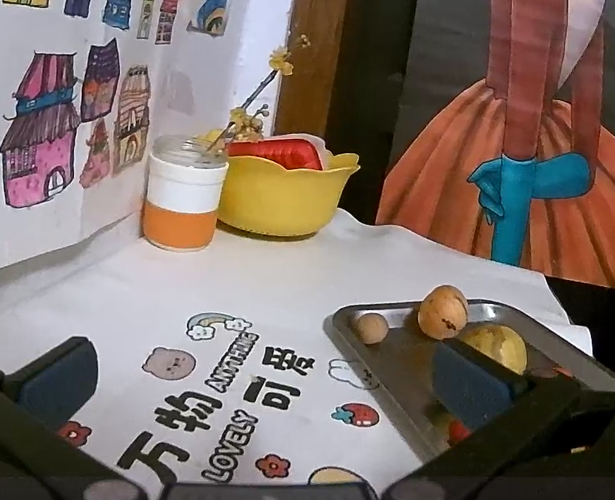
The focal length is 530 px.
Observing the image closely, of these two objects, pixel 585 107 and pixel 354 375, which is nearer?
pixel 354 375

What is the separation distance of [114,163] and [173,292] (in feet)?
0.42

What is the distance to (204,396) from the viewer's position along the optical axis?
0.31m

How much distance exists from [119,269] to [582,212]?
0.88 meters

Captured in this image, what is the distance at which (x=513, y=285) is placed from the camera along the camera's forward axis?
631 mm

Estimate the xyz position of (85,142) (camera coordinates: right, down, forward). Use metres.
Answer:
(-0.175, -0.084, 0.381)

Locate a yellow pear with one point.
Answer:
(494,342)

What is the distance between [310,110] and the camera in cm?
75.1

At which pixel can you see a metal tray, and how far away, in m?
(394,353), 0.410 m

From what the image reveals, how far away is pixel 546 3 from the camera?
2.754 ft

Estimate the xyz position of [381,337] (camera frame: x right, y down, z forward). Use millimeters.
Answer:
(60, 71, 416)

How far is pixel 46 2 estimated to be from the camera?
11.38 inches

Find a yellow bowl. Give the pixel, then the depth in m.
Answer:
[288, 197], 0.582 m

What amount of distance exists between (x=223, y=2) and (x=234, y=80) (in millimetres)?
142

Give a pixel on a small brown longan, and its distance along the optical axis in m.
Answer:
(369,328), 0.414 m

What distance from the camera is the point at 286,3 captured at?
71.4cm

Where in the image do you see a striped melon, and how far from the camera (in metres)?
(444, 310), 0.423 metres

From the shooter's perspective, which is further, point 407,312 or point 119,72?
point 407,312

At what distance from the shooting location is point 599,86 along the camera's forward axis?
2.853ft

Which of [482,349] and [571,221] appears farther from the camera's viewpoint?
[571,221]

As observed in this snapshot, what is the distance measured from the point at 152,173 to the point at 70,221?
0.14 metres

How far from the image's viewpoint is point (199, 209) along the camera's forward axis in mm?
523
